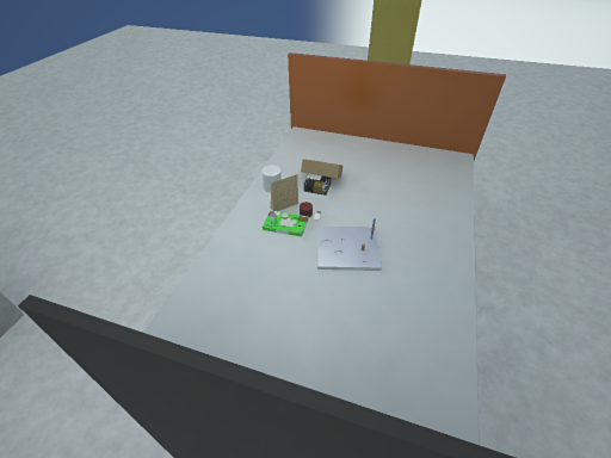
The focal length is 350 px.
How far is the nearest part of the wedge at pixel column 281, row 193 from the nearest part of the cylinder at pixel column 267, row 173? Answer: 5.9 cm
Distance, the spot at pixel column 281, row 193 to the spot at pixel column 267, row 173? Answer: 10.5 cm
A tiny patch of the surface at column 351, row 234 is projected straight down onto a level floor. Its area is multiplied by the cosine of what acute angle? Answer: 0°
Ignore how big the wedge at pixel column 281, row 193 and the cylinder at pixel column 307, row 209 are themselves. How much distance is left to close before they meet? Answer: 3.2 cm
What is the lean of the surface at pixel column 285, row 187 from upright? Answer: 0°
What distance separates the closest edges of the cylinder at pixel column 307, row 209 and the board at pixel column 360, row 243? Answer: 5.4 cm
